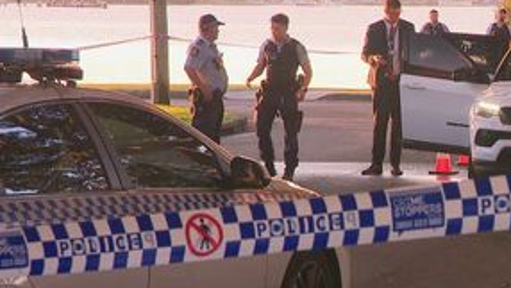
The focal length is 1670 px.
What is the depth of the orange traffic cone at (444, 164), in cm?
1865.6
